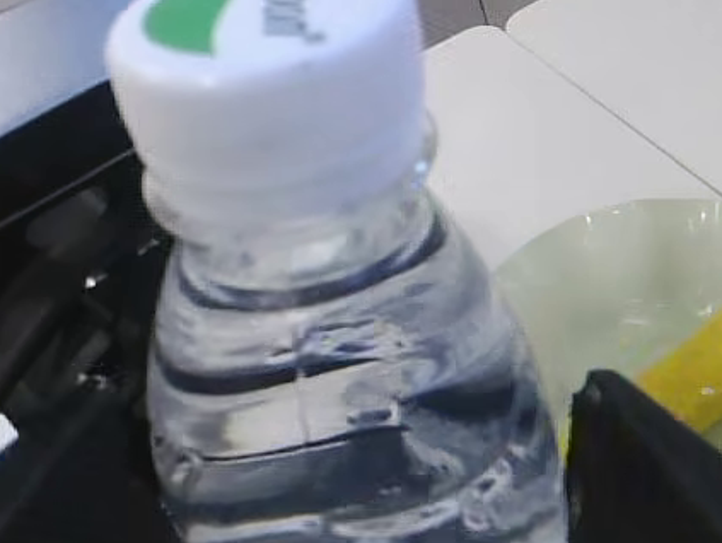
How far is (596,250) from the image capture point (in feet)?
1.68

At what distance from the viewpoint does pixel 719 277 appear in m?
0.49

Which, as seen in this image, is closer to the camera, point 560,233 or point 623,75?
point 560,233

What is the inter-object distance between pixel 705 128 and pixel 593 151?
0.08 metres

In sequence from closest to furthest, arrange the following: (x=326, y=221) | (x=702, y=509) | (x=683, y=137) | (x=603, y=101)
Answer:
(x=702, y=509)
(x=326, y=221)
(x=683, y=137)
(x=603, y=101)

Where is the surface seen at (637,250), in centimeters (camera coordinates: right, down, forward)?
(16.6, -1.3, 50.6)

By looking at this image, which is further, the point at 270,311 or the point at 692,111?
the point at 692,111

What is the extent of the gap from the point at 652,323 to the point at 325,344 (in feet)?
1.41

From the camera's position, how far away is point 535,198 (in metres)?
0.63

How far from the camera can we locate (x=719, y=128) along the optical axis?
607mm

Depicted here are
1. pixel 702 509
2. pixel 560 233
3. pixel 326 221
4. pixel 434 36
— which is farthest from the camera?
pixel 434 36

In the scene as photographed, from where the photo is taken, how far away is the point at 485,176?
667 millimetres

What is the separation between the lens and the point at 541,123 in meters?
0.69

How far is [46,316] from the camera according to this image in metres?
0.20

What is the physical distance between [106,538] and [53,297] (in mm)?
101

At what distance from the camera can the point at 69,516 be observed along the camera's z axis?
0.327 feet

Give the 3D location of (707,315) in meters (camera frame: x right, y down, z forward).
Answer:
(0.200, 0.025, 0.491)

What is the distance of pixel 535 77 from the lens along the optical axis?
0.73m

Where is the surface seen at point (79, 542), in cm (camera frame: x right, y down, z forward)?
(-3.4, 3.2, 10.3)

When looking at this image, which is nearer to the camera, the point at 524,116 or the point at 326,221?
the point at 326,221

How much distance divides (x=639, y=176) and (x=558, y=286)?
0.477 feet

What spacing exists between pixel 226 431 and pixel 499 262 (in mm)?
495
